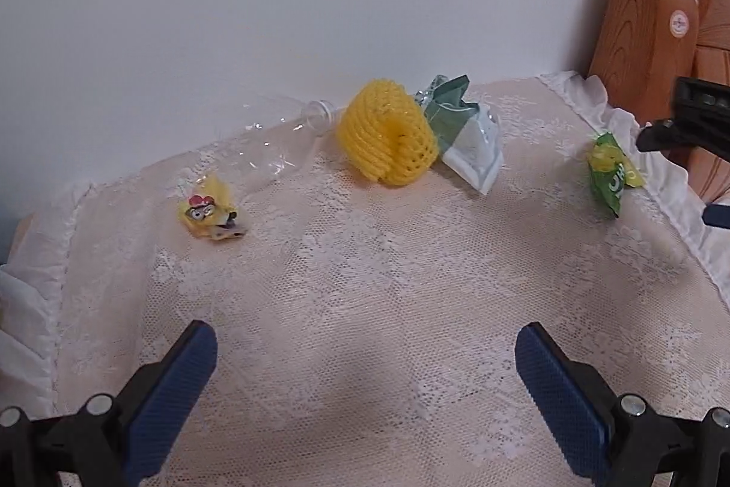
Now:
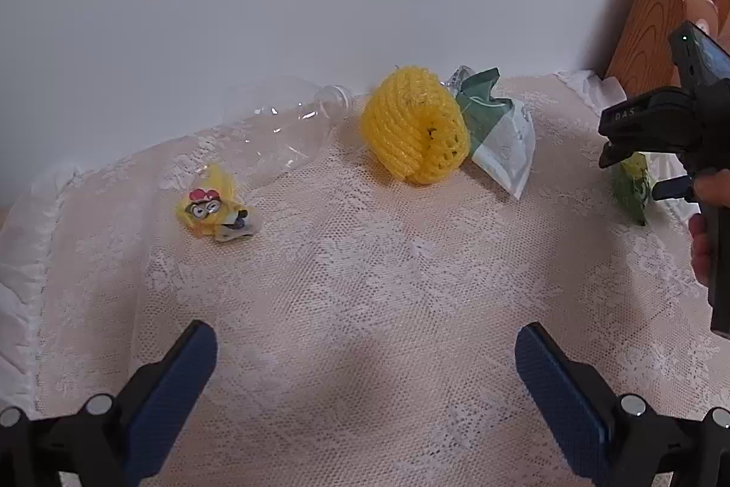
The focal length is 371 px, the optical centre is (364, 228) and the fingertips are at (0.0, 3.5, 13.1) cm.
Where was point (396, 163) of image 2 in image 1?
[369, 167]
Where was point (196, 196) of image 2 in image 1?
[194, 201]
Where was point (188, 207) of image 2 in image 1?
[188, 211]
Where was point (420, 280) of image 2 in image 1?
[389, 270]
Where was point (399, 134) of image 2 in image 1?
[370, 141]
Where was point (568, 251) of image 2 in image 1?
[535, 242]
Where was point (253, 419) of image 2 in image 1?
[238, 390]
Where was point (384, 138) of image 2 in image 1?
[356, 145]
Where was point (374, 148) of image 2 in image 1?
[350, 155]
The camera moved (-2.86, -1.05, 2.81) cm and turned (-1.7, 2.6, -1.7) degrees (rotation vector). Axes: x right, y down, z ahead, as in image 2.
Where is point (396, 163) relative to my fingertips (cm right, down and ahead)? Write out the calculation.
Match in image 1: (369, 167)
Lens distortion: small
Corrected for the turn = (369, 167) rotated by (1.7, -2.6, 1.7) degrees = (354, 156)
Parallax in x = 354 − 396 = -42 px
Pixels from centre = 354 − 364 = -10 px
Depth = (focal length × move right − pixels from centre × move ahead) ÷ parallax = (371 × (-2.86) − (-10) × 2.81) ÷ (-42) = (-1061.06 − (-28.1)) ÷ (-42) = -1032.96 ÷ (-42) = 24.6 cm
Right of the camera = (x − centre x) × depth ÷ focal length = (396 − 364) × 24.6 ÷ 371 = 2.1 cm
Down from the camera = (y − centre y) × depth ÷ focal length = (163 − 228) × 24.6 ÷ 371 = -4.3 cm
From the fingertips = (right, down, depth) − fingertips = (2.1, -4.3, 24.6) − (0.0, 3.5, 13.1) = (2.1, -7.8, 11.5) cm
Is that point where the fingertips would close? no
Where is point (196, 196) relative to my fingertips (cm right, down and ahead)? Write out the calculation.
Match in image 1: (194, 201)
Lens distortion: too large to triangulate
Depth ≈ 21.4 cm
Right of the camera ≈ -10.5 cm
Down from the camera ≈ -2.0 cm
From the fingertips = (right, down, depth) − fingertips = (-10.5, -2.0, 21.4) − (0.0, 3.5, 13.1) = (-10.5, -5.5, 8.3) cm
Is that point where the fingertips would close? no
